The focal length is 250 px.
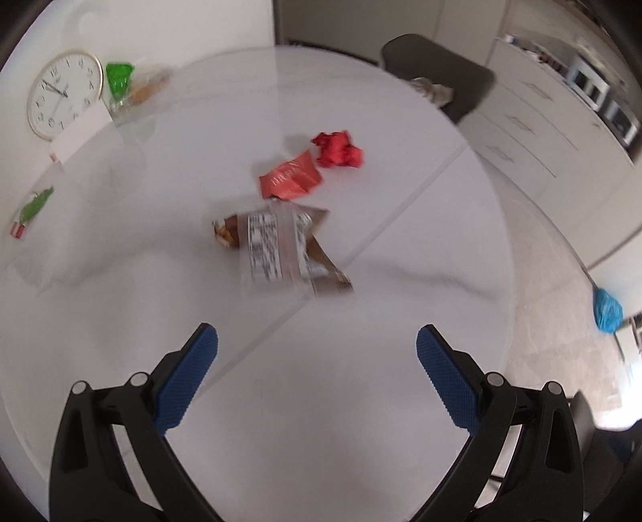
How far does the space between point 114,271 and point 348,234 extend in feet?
0.972

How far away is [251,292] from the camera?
0.235 metres

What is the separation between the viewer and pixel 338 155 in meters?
0.273

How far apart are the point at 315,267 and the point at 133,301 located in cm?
21.2

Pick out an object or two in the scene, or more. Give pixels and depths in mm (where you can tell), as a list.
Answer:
- green packet (118, 80)
- crumpled red paper ball (338, 149): 269 mm
- wall clock (64, 94)
- white table (321, 402): 194 mm
- flat red wrapper (290, 180): 267 mm
- clear label (281, 245)

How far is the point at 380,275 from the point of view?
0.804 feet

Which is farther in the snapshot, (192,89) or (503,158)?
(503,158)

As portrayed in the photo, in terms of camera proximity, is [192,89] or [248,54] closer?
[192,89]

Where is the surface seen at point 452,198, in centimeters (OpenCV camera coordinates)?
(18.5, -8.6, 29.3)

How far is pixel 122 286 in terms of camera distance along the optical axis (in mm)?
230

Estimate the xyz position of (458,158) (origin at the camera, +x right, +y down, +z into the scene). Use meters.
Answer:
(0.232, -0.169, 0.333)

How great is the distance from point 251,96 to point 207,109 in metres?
0.090

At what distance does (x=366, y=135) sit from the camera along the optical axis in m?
0.341

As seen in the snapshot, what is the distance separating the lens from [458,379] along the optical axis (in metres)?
0.072

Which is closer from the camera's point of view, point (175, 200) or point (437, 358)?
point (437, 358)

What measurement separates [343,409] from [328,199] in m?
0.224

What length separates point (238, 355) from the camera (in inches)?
8.23

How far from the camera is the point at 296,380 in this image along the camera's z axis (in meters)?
0.201
